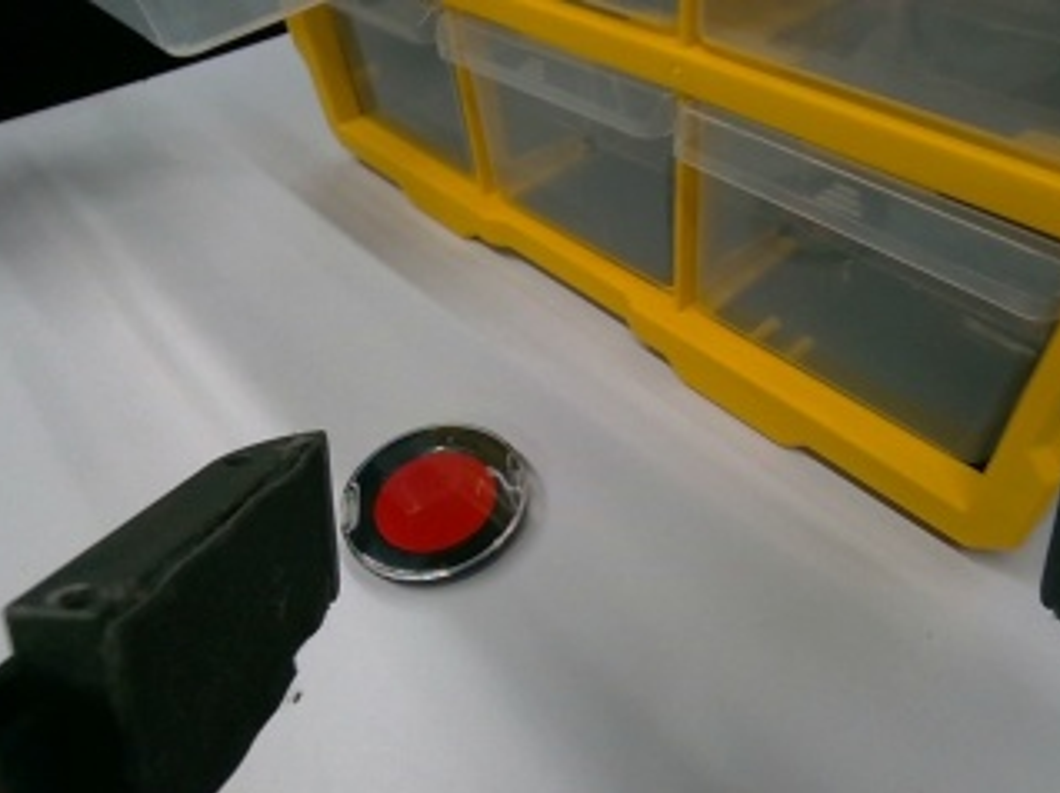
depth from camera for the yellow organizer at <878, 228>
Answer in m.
0.184 meters
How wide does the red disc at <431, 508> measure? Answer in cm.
4.0 centimeters
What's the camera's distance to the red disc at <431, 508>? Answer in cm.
23.9 centimeters
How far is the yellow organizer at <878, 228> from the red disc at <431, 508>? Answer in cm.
16.0 centimeters
